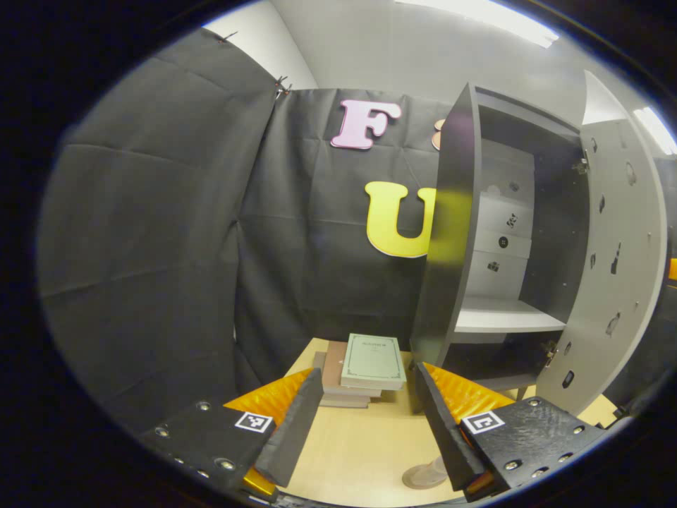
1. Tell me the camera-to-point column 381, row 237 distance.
0.849 metres or so.
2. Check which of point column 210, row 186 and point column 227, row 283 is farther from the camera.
Farther: point column 227, row 283
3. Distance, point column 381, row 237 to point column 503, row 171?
Approximately 0.551 metres.
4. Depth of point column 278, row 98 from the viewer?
That's 0.890 metres.
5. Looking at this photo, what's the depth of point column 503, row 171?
0.586 metres from the camera.
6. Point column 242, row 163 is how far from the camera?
Its depth is about 0.819 metres.
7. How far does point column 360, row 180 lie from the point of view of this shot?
0.873 metres or so.
